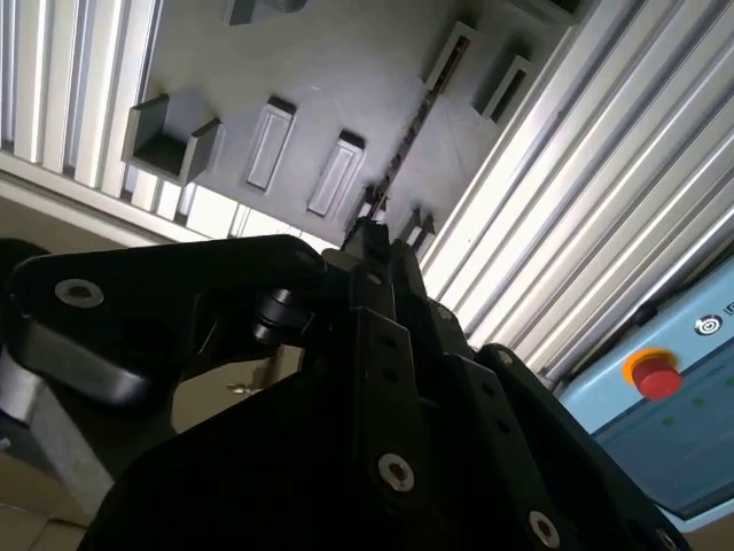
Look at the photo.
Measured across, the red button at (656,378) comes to 1.1 inches.
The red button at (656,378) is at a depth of 12.4 inches.
